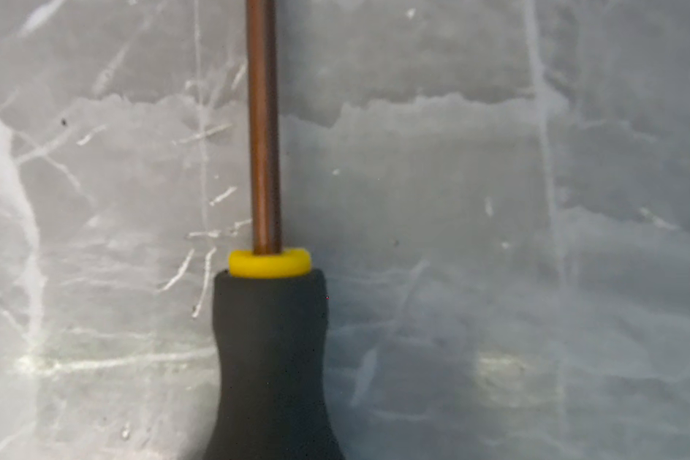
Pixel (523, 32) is 0.0 inches above the table.
